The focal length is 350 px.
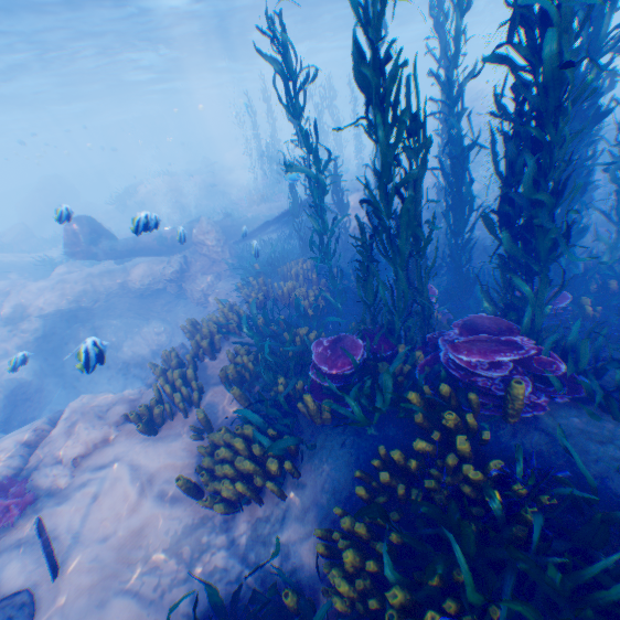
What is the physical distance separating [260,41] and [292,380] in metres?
36.3

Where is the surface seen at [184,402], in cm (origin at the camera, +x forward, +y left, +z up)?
(732, 262, -190)

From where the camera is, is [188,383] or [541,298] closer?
[541,298]

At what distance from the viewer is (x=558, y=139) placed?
4.52 meters

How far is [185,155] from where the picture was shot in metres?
52.1

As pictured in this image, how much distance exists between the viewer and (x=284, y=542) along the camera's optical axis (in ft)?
16.4

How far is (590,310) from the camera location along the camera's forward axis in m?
7.50

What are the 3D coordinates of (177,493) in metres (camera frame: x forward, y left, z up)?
(5.91, 2.22, -3.04)

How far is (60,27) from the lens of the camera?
1865 cm

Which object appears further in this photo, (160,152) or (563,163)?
(160,152)

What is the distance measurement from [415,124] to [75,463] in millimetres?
8390

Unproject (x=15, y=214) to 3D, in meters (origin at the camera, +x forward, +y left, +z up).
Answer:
(46.76, 40.88, 13.30)

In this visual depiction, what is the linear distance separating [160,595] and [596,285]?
32.8ft

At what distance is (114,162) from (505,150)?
5792 cm

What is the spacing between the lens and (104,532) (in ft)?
18.1

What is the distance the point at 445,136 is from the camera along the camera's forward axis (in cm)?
1036

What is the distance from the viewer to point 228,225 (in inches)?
696

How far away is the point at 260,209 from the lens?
2171 centimetres

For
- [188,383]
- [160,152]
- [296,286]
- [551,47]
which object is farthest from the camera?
[160,152]

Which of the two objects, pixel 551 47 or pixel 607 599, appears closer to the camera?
pixel 607 599

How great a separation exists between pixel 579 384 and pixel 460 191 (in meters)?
4.47

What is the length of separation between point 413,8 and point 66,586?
44.1m

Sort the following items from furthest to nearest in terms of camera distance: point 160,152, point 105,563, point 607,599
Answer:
point 160,152 → point 105,563 → point 607,599
